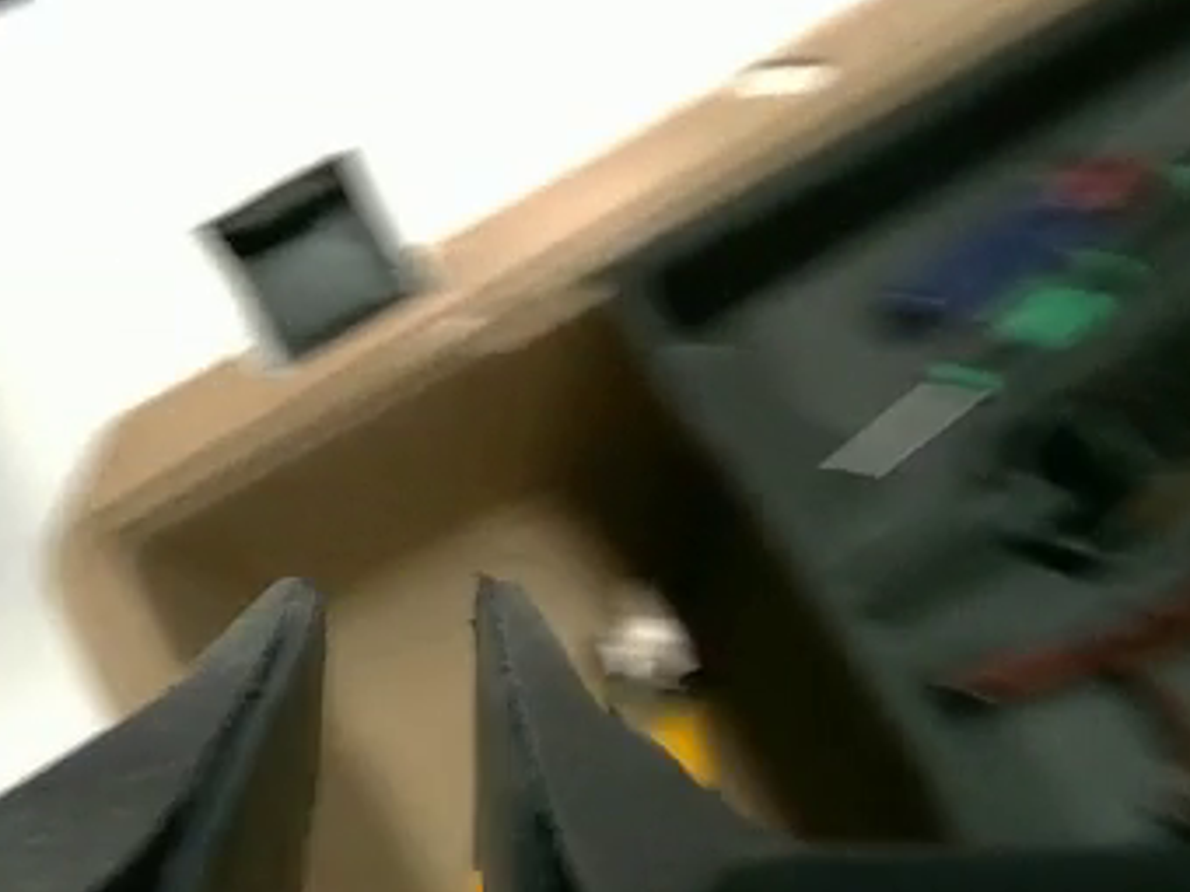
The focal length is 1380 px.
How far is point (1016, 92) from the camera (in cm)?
35.2
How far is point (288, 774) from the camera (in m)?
0.131
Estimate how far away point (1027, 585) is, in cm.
34.9
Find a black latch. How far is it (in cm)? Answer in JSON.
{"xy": [309, 253], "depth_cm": 39.1}
